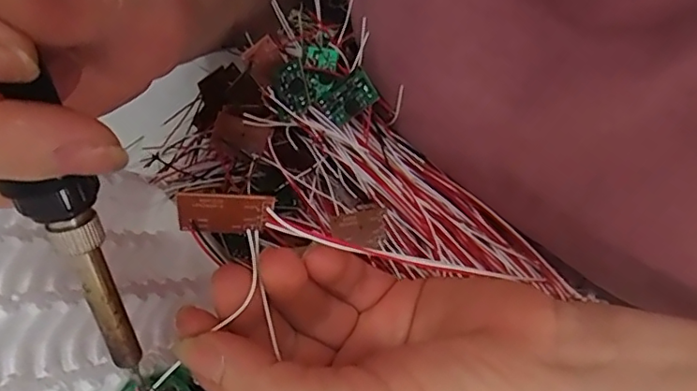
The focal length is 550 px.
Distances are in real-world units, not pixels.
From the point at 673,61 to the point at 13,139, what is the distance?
190 mm

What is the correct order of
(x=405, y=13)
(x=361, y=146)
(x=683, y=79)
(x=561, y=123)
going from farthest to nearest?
(x=361, y=146) > (x=405, y=13) > (x=561, y=123) > (x=683, y=79)

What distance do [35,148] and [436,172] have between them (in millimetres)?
203

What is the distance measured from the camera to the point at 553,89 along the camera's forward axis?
0.689 ft

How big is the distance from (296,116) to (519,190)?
0.111m

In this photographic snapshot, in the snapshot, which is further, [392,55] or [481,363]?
[392,55]

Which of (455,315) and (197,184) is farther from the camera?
(197,184)

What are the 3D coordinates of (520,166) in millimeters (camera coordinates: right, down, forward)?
(74, -13, 236)

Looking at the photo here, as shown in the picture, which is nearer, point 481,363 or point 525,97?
point 481,363

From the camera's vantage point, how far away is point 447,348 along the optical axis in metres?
0.160

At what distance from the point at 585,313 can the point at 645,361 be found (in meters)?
0.021

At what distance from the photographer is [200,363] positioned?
165 mm

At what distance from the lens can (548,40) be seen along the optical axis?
203 millimetres

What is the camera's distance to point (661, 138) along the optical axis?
191mm

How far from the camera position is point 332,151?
27.3 cm

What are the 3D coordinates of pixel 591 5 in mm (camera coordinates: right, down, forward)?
(83, -65, 188)

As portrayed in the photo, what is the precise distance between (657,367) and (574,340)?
25mm

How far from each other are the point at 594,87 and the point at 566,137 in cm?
2.3

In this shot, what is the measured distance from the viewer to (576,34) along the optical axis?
0.642 ft

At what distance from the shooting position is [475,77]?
8.95 inches

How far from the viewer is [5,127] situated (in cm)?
11.0

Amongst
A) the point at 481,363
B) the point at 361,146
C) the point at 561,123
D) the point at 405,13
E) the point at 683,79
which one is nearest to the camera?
the point at 481,363

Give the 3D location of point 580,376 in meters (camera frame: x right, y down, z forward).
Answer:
(0.066, 0.051, 0.156)
